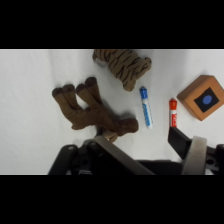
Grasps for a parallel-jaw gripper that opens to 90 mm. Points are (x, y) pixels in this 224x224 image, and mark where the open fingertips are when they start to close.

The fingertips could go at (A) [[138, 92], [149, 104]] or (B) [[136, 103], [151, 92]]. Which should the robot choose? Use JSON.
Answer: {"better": "B", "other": "slips"}

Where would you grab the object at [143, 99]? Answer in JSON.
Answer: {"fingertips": [[138, 110], [152, 106]]}

